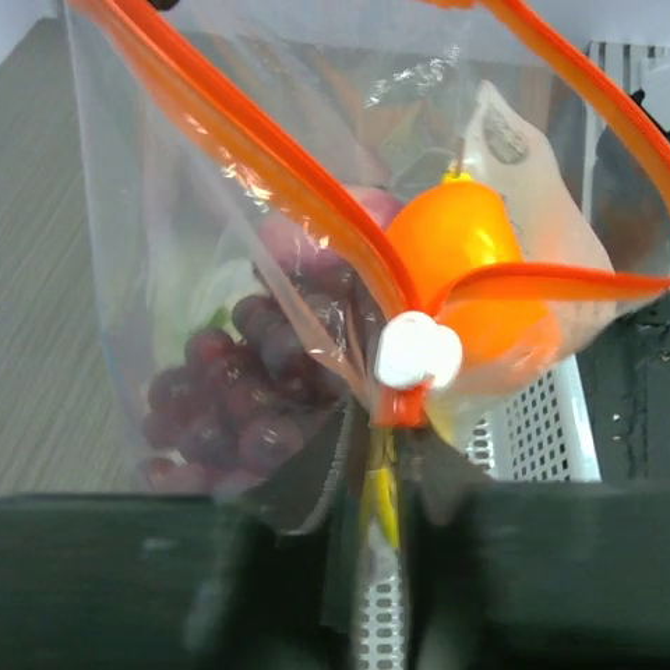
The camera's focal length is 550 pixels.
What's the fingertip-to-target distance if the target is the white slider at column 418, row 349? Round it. Right now, the white slider at column 418, row 349 is 4cm from the gripper tips.
